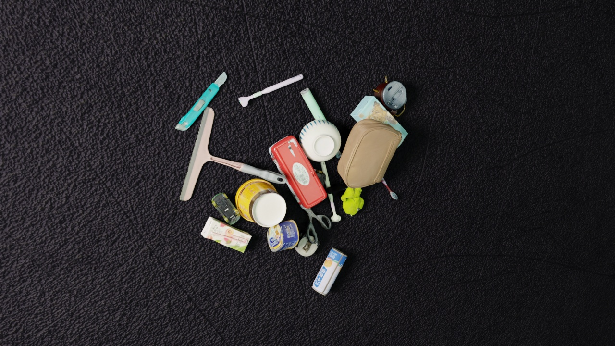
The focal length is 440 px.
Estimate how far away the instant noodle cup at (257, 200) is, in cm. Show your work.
Edge pixels: (235, 204), (286, 204)
Real span across the line of sight ≈ 13.4 cm
Span in pixels = 286 − 235 = 51 px
Depth = focal length × real span / span in pixels = 440 × 13.4 / 51 = 115.6 cm
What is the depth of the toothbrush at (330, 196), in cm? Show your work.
Edge pixels: (320, 162), (337, 222)
Real span across the line of sight ≈ 18.2 cm
Span in pixels = √((337 − 320)² + (222 − 162)²) = 62 px
Depth = focal length × real span / span in pixels = 440 × 18.2 / 62 = 129.2 cm
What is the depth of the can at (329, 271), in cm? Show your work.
Edge pixels: (340, 251), (318, 292)
Real span across the line of sight ≈ 14.0 cm
Span in pixels = √((340 − 318)² + (292 − 251)²) = 47 px
Depth = focal length × real span / span in pixels = 440 × 14.0 / 47 = 131.1 cm
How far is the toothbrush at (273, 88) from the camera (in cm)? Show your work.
Edge pixels: (239, 102), (303, 77)
Real span across the line of sight ≈ 18.1 cm
Span in pixels = √((303 − 239)² + (102 − 77)²) = 69 px
Depth = focal length × real span / span in pixels = 440 × 18.1 / 69 = 115.4 cm
